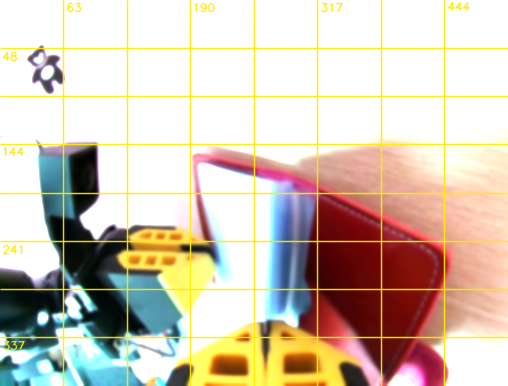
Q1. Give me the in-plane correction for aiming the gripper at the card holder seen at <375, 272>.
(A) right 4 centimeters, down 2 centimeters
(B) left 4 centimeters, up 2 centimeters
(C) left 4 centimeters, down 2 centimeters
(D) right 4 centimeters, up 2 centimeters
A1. D

